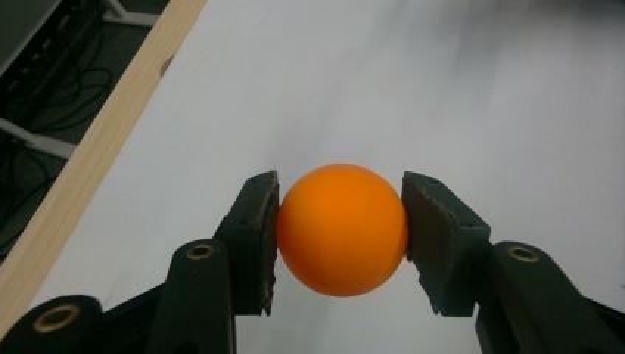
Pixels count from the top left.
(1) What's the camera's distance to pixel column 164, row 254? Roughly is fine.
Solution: 325 mm
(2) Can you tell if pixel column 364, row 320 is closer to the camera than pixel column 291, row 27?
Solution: Yes
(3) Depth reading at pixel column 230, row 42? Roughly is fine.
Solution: 424 mm
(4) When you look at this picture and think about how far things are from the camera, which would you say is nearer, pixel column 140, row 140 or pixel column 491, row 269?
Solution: Pixel column 491, row 269
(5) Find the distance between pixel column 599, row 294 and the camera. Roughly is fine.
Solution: 237 mm
